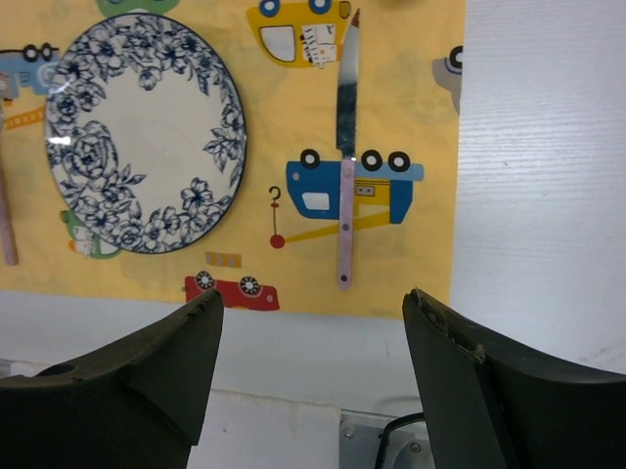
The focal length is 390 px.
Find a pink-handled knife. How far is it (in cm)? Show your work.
Location: (348, 67)
Edges: (341, 288), (349, 26)
Apparent span = √((349 - 341)² + (288 - 26)²) = 262 px
Real span ≈ 21.9 cm
Depth = focal length · real span / apparent span = 390 · 21.9 / 262 = 32.6 cm
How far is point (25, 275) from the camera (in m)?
0.437
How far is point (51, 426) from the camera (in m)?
0.053
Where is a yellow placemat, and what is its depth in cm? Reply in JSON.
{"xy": [275, 248], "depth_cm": 35.5}
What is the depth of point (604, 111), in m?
0.277
